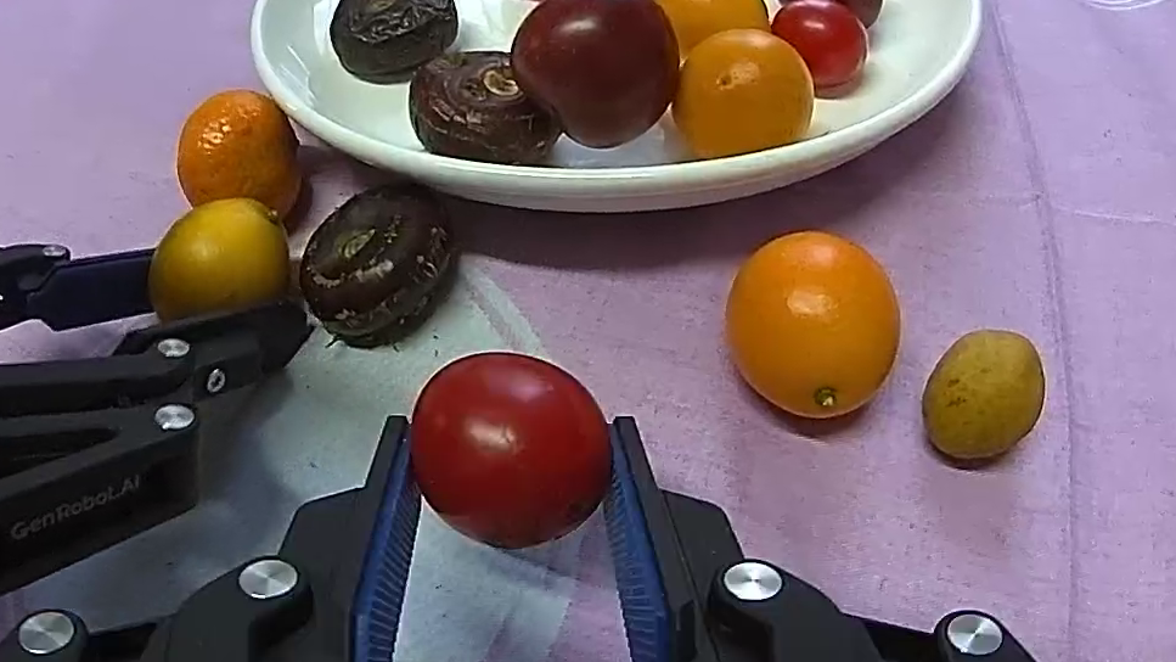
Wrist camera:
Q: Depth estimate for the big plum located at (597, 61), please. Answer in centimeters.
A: 16.9 centimeters
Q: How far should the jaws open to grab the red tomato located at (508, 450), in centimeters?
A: 3.0 centimeters
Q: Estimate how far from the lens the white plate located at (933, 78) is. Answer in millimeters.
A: 171 millimeters
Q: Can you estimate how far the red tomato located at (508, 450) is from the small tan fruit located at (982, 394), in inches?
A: 3.8 inches
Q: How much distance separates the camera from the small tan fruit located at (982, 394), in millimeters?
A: 125 millimeters
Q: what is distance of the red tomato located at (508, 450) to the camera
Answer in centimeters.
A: 10.3 centimeters
